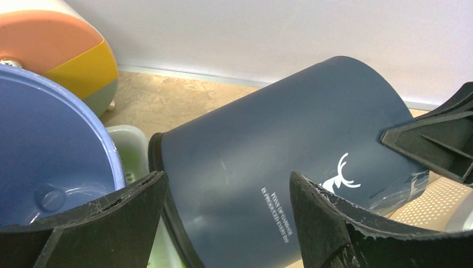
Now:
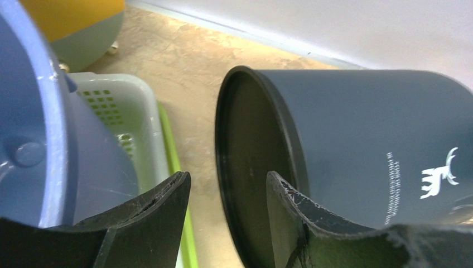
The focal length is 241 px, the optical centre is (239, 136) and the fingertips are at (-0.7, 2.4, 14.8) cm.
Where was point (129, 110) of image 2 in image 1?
[129, 153]
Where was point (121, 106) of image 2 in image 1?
[122, 150]
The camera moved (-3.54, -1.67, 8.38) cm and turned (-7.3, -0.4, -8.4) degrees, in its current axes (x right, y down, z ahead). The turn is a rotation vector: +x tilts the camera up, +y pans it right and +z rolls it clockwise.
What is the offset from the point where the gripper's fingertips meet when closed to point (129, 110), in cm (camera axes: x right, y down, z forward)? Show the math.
Same point in image 1: (129, 153)
Lens distortion: small
Without the rotation = (129, 153) rotated by (7.3, 0.4, 8.4) degrees = (132, 106)
Shift in y = 106 − 110 = -4 px, too small to triangulate
Depth by eye ≈ 31.2 cm
Right of the camera ≈ -14.4 cm
Down from the camera ≈ -3.4 cm
Offset = (right, down, depth) − fingertips = (-14.4, -3.4, 31.2) − (-0.7, 2.4, 14.8) = (-13.7, -5.8, 16.4) cm
Would closing now pinch that exact spot? no
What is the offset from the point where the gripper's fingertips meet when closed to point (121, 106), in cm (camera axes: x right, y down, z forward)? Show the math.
Same point in image 1: (122, 150)
Lens distortion: small
Without the rotation = (122, 150) rotated by (7.3, 0.4, 8.4) degrees = (125, 102)
Shift in x = 125 − 121 = 4 px, too small to triangulate
Depth by eye ≈ 30.5 cm
Right of the camera ≈ -15.1 cm
Down from the camera ≈ -3.9 cm
Offset = (right, down, depth) − fingertips = (-15.1, -3.9, 30.5) − (-0.7, 2.4, 14.8) = (-14.4, -6.3, 15.7) cm
Would closing now pinch that exact spot? no
